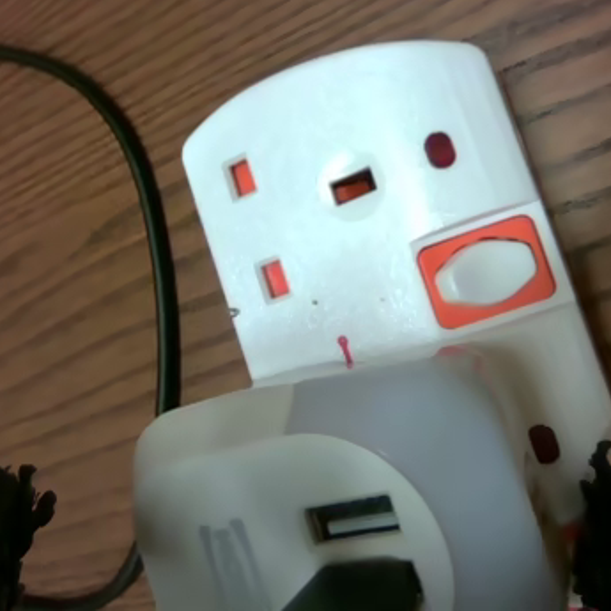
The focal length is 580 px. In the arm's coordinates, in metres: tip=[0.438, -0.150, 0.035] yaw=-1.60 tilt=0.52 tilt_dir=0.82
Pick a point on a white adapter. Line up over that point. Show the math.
White adapter: pixel (372, 213)
Spot straight below the gripper: (308, 500)
Error right in the image ≈ 0.004 m
Error up in the image ≈ 0.047 m
Image right, in the arm's axes = (cos(yaw), sin(yaw)) = (cos(-1.60), sin(-1.60)) = (-0.029, -1.000)
Image up, in the arm's axes = (-sin(yaw), cos(yaw)) = (1.000, -0.029)
Move = error right * image right + error up * image up = 0.004 * (-0.029, -1.000) + 0.047 * (1.000, -0.029) = (0.047, -0.005) m
Goal = tip + move = (0.438, -0.150) + (0.047, -0.005) = (0.485, -0.155) m
Distance to move = sqrt(0.047^2 + (-0.005)^2) = 0.047 m
Already lined up (within 0.02 m)? 0.047 >= 0.02, so no
